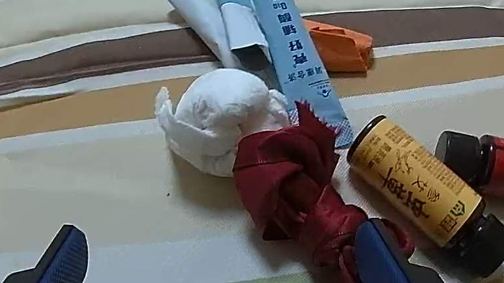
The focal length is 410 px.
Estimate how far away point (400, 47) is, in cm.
19.8
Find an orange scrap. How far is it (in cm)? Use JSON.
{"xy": [339, 46], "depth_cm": 18.2}
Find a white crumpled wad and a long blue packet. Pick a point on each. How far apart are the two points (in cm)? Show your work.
White crumpled wad: at (221, 119), depth ≈ 13.5 cm
Long blue packet: at (291, 48), depth ≈ 17.1 cm
Gap across the image ≈ 4.3 cm
Depth gap = 17.1 - 13.5 = 3.6 cm
Distance = √(gap across the image² + depth gap²) = √(4.3² + 3.6²) = 5.6 cm
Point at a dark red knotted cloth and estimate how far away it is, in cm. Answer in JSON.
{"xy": [299, 189], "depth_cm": 12.5}
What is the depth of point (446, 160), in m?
0.136
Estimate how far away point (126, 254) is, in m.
0.138
